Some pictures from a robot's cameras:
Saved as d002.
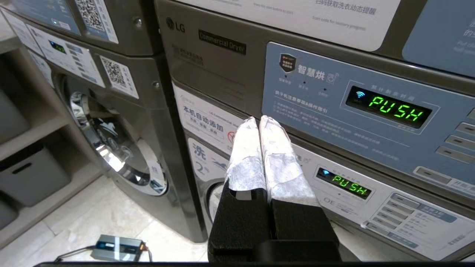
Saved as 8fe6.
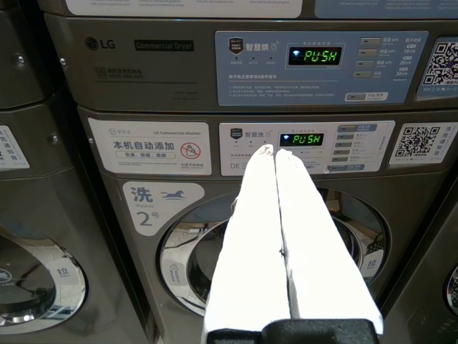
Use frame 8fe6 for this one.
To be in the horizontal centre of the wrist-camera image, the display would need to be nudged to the left.
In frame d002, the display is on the right.
